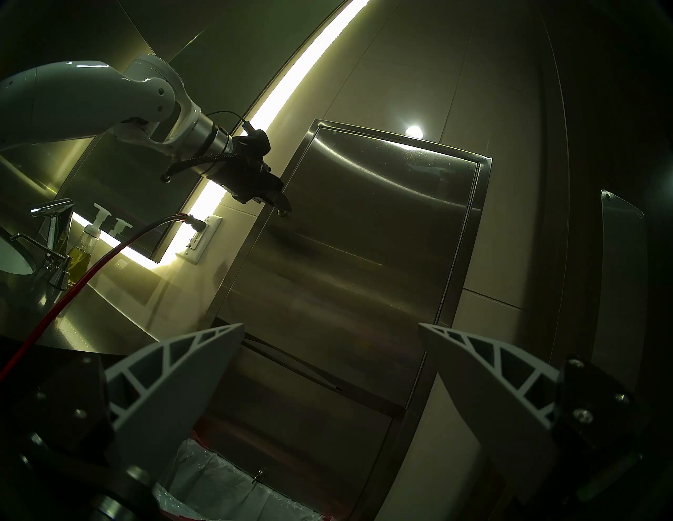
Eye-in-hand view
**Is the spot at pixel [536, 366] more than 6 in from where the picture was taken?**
No.

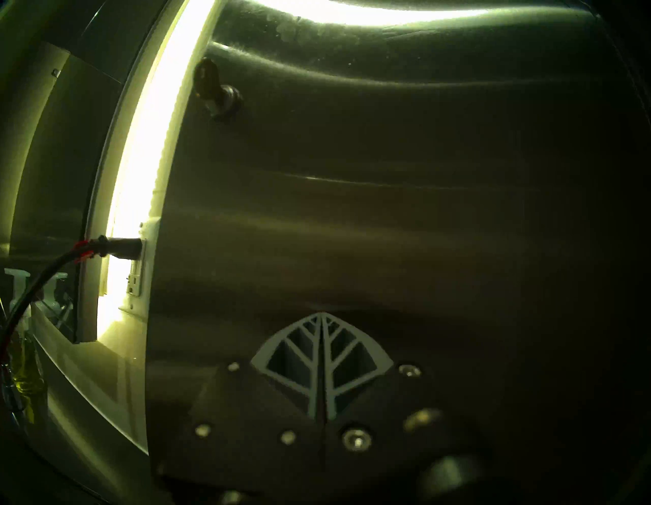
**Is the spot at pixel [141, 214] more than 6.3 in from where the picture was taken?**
Yes.

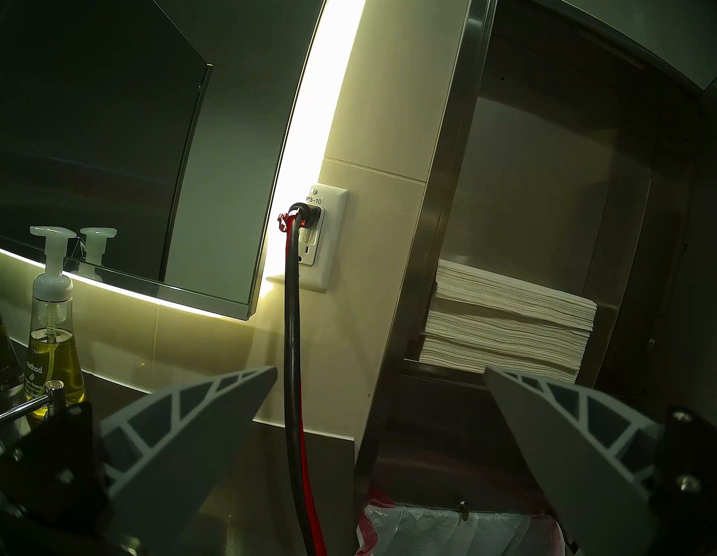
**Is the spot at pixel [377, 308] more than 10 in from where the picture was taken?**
Yes.

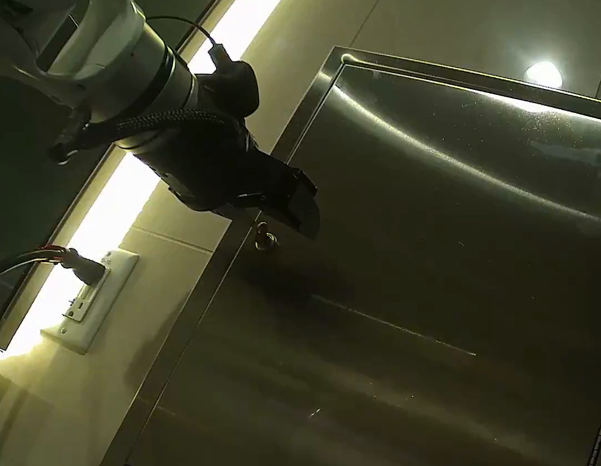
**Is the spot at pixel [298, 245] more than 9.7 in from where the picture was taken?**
Yes.

